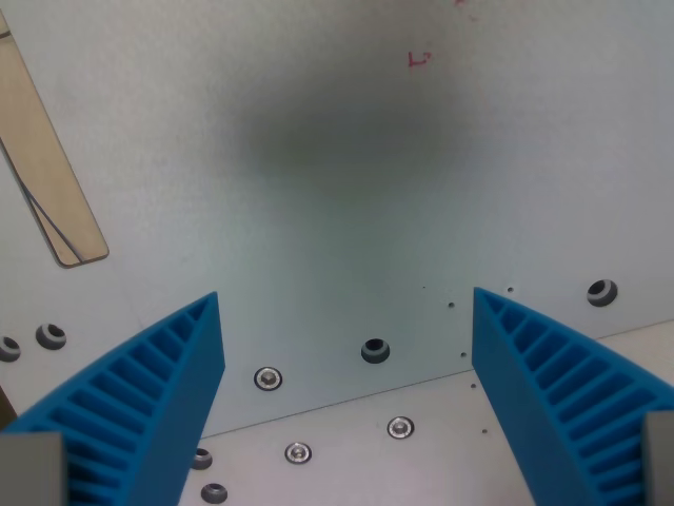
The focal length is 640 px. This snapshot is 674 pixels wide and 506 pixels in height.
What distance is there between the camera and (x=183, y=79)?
0.326m

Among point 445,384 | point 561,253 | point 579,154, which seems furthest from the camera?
point 445,384

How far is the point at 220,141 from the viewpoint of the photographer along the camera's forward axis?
0.339m

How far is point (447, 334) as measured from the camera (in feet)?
1.284

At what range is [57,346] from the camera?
0.388m

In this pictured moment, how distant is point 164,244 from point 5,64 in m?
0.118

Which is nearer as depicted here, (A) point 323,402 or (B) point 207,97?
(B) point 207,97

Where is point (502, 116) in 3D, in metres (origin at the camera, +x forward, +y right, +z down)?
(0.338, 0.087, -0.079)

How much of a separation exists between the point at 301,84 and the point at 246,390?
7.52 inches

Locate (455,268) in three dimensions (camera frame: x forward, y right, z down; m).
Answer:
(0.373, 0.068, 0.000)

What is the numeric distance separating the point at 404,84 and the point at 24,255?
0.756 ft

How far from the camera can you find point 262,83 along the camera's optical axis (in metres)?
0.327

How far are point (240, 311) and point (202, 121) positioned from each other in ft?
0.371

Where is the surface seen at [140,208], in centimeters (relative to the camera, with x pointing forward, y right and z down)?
(35.3, -10.9, -3.3)

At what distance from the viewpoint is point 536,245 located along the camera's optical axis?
36.9 cm

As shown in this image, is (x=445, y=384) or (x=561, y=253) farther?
(x=445, y=384)

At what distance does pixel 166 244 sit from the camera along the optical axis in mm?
362

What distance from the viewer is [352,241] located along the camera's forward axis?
0.365m

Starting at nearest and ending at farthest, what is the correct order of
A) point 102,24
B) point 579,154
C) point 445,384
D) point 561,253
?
point 102,24 → point 579,154 → point 561,253 → point 445,384

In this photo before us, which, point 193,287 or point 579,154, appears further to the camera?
point 193,287

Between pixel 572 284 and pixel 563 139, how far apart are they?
0.088 m

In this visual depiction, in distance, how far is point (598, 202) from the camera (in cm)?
36.0

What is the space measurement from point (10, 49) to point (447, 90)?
21.9 cm
